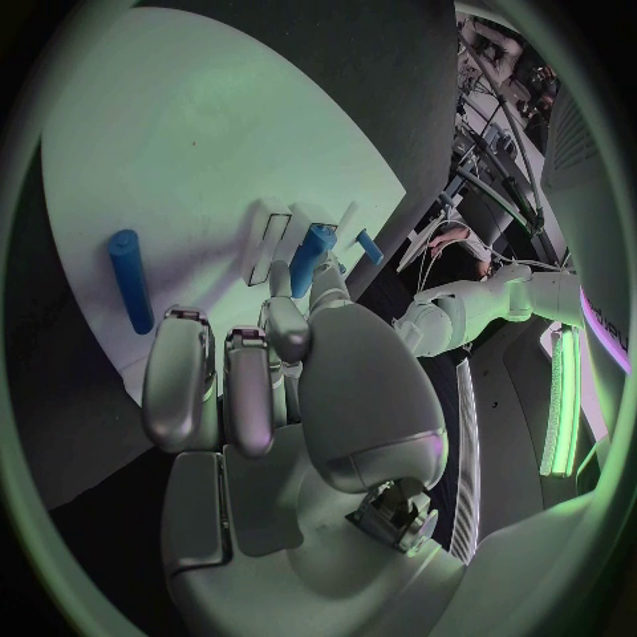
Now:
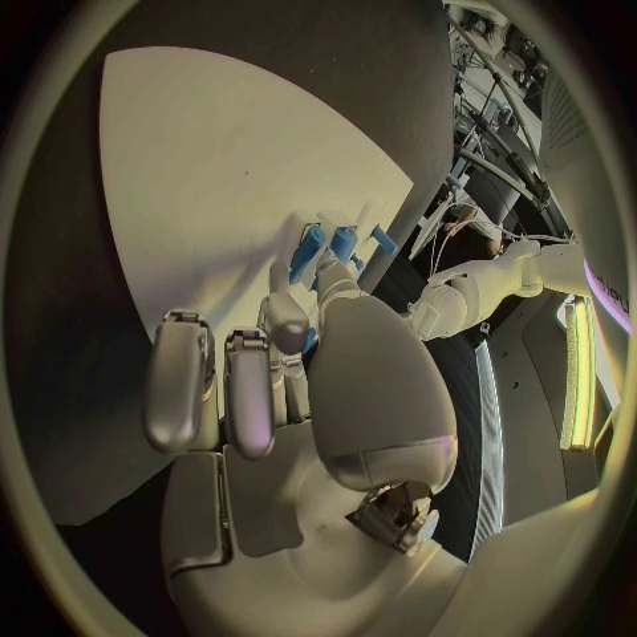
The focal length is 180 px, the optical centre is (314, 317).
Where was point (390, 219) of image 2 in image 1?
[379, 226]
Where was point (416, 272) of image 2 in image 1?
[403, 286]
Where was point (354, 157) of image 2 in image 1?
[339, 145]
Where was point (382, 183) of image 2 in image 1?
[372, 184]
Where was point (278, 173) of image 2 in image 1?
[238, 148]
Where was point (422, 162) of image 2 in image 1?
[417, 171]
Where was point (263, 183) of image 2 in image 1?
[218, 159]
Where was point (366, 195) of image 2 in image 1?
[353, 194]
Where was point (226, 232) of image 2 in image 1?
[172, 215]
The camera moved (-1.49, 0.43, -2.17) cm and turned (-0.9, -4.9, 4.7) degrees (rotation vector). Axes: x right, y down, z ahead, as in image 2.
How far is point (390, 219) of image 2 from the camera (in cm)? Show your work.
Match in image 1: (379, 226)
Lens distortion: too large to triangulate
Estimated depth ≈ 29.7 cm
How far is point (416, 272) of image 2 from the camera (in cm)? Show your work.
Match in image 1: (403, 286)
Lens distortion: too large to triangulate
Estimated depth ≈ 217.0 cm
